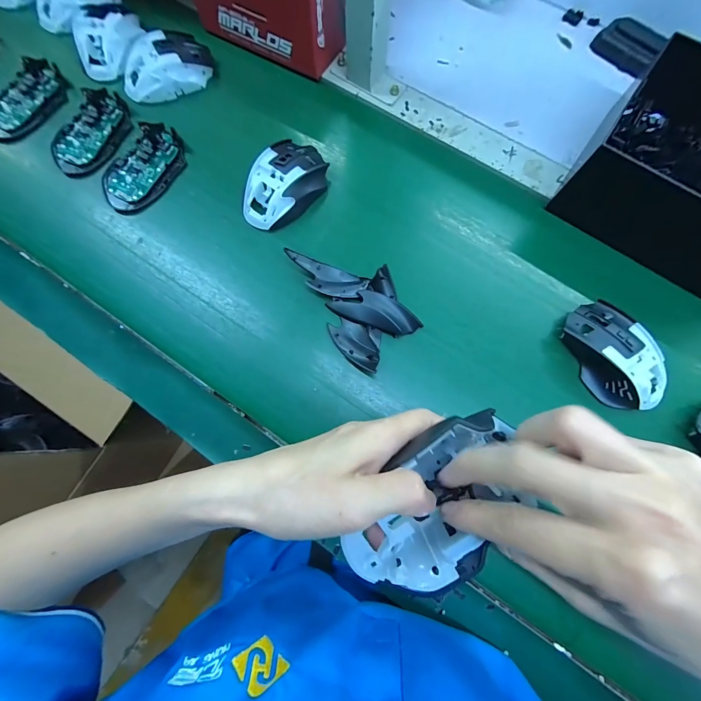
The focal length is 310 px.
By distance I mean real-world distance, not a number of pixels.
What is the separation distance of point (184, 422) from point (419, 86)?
49.7 centimetres

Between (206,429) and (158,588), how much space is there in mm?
1020

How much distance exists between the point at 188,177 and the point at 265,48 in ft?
0.680

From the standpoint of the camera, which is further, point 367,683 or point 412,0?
point 412,0

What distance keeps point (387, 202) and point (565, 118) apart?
0.873ft

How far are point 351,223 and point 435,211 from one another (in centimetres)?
10.1

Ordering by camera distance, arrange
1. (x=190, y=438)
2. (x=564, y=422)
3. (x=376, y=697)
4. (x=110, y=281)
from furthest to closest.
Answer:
1. (x=110, y=281)
2. (x=190, y=438)
3. (x=376, y=697)
4. (x=564, y=422)

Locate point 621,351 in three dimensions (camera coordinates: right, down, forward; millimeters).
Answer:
(256, 1, 297)

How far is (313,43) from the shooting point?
0.373 metres

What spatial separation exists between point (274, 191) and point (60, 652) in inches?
15.55

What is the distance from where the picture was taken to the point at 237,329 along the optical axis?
335 mm

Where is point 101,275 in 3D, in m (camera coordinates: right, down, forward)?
(-0.277, -0.084, 0.350)

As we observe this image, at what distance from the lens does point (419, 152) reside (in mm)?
388

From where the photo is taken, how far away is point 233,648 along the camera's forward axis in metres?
0.186

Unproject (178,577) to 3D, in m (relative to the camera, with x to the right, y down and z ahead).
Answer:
(-0.540, 0.713, 0.985)

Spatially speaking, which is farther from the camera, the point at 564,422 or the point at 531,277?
the point at 531,277

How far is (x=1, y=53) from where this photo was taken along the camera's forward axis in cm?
41.6

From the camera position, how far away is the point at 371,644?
209mm

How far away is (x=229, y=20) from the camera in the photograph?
15.70 inches

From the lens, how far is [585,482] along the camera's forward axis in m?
0.117

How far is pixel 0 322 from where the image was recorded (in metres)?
0.464

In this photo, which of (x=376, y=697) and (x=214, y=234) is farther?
(x=214, y=234)

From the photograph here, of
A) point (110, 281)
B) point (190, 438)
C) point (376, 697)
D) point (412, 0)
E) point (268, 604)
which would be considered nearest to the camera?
point (376, 697)
